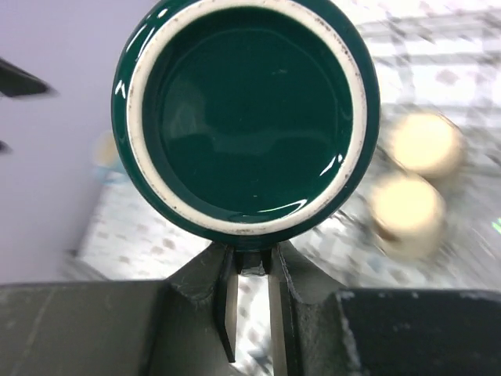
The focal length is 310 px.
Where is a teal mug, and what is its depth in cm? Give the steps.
Pixel: (246, 99)
Edges: (113, 124), (378, 124)
Apparent span = 378 - 113 = 265 px
Real span ~ 7.9 cm
Depth = focal length * real span / apparent span = 310 * 7.9 / 265 = 9.2 cm
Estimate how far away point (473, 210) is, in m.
0.373
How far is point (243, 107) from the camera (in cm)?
9.9
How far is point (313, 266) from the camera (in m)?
0.091
